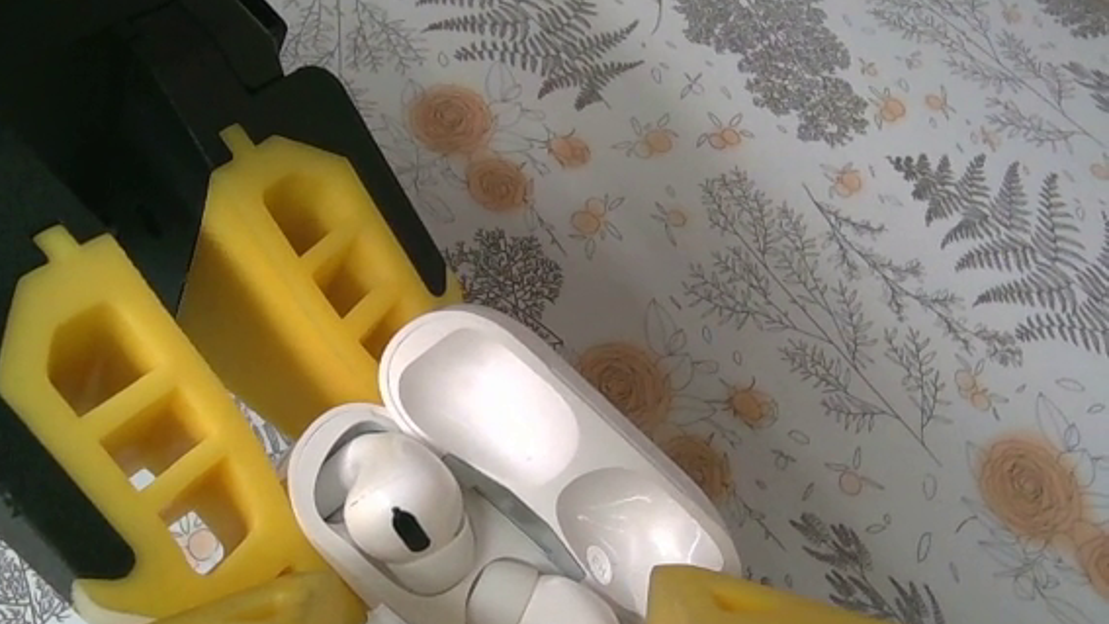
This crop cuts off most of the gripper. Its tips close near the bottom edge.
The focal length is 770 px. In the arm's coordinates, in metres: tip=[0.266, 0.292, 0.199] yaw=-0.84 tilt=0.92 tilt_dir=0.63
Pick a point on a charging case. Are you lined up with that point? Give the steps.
Charging case: pixel (640, 519)
Going straight down, the gripper lands at: (489, 611)
Gap right in the picture ≈ 0.021 m
Gap up in the picture ≈ 0.012 m
Picture right, in the arm's axes = (cos(yaw), sin(yaw)) = (cos(-0.84), sin(-0.84)) = (0.667, -0.745)
Picture up, in the arm's axes = (-sin(yaw), cos(yaw)) = (0.745, 0.667)
Move = gap right × picture right + gap up × picture up = 0.021 × (0.667, -0.745) + 0.012 × (0.745, 0.667) = (0.023, -0.008) m
Goal = tip + move = (0.266, 0.292) + (0.023, -0.008) = (0.289, 0.284) m
Length of the move = √(0.023² + (-0.008)²) = 0.024 m
Lined up (within 0.02 m)? 0.024 ≥ 0.02, so no
